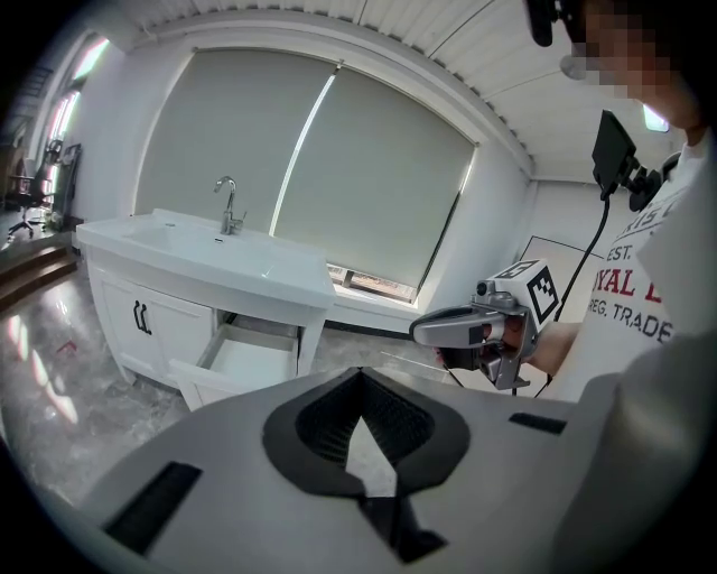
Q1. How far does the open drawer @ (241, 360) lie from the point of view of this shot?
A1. 17.4 inches

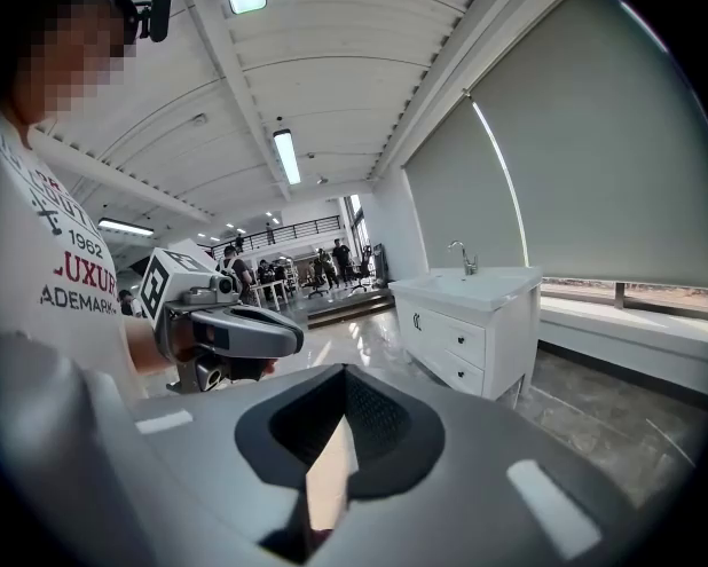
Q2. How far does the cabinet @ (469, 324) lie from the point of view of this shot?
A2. 29.3 inches

